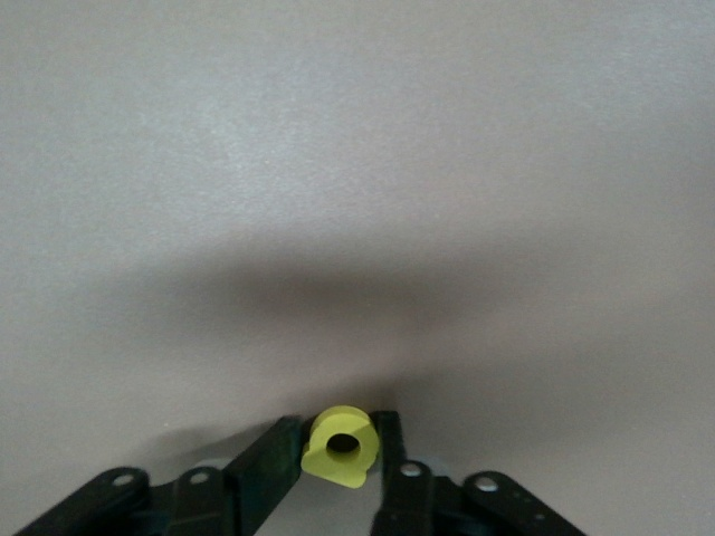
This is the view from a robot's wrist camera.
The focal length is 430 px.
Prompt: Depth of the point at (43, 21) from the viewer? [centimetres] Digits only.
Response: 12.7

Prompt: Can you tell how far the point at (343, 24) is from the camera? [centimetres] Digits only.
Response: 13.7

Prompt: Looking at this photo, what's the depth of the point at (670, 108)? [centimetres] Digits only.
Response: 15.5

